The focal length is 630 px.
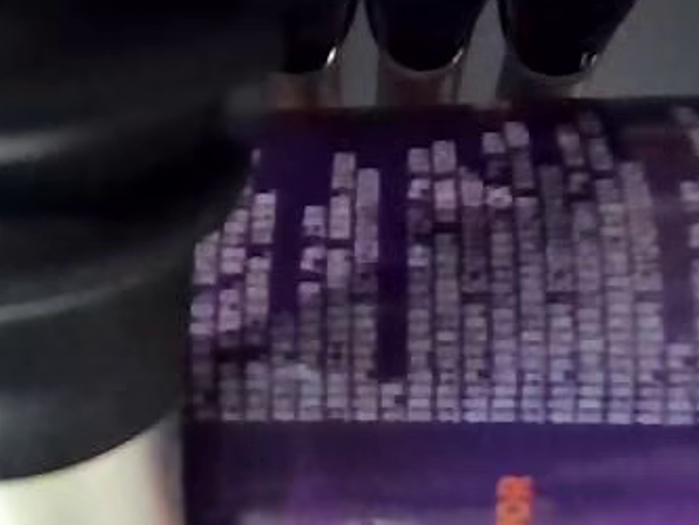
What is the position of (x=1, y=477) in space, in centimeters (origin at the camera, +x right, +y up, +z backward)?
(-3.3, -2.0, -5.6)

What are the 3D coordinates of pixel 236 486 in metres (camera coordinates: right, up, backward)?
(-0.014, -0.027, -0.075)

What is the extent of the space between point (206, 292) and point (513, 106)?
53mm

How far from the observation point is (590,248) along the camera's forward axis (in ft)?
0.262

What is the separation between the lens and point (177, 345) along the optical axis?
0.062 m

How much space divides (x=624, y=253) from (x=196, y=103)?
55 mm

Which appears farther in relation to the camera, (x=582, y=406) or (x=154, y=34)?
(x=582, y=406)

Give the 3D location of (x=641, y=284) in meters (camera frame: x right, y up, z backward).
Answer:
(0.035, -0.003, -0.078)

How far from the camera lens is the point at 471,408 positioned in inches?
2.95

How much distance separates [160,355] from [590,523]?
54 millimetres

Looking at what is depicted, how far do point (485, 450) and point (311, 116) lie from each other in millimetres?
52

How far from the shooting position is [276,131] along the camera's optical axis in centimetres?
9.0

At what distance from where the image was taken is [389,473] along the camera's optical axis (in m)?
0.075

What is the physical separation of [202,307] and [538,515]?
1.86 inches

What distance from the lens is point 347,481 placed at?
7.5 cm

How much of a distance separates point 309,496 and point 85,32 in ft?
0.183

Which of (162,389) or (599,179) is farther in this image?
(599,179)

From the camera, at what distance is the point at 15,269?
4.6 centimetres

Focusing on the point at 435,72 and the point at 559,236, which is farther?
the point at 435,72

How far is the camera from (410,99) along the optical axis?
0.127 m

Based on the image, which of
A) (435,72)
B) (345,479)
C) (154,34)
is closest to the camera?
(154,34)

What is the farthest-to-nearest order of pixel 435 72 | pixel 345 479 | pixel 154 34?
pixel 435 72
pixel 345 479
pixel 154 34

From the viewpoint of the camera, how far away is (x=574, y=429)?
0.246 ft
